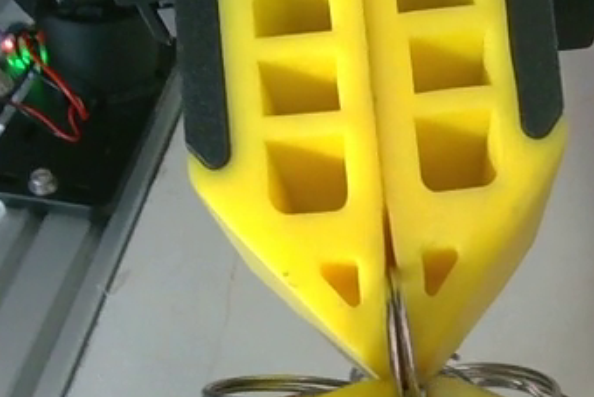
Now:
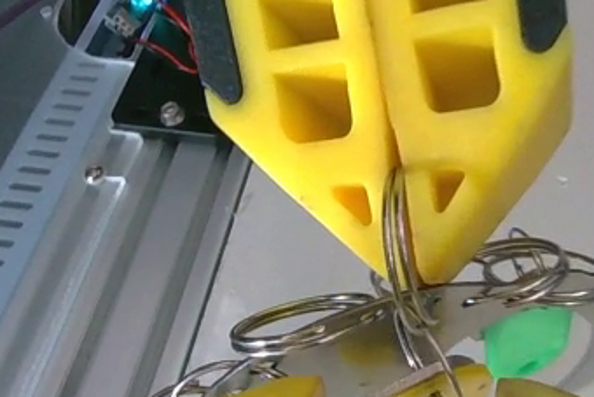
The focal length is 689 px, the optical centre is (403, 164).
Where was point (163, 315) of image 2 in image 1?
out of view
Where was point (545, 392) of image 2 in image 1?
on the gripper
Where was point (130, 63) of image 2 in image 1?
out of view
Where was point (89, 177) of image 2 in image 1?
out of view
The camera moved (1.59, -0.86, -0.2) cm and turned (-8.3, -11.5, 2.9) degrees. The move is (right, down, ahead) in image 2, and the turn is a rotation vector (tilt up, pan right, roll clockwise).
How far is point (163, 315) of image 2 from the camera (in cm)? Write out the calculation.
In image 1: out of view, so can't triangulate
Depth by eye ≈ 31.5 cm
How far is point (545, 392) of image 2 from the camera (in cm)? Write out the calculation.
In image 1: it moves with the camera, so can't triangulate
Depth by eye ≈ 8.5 cm
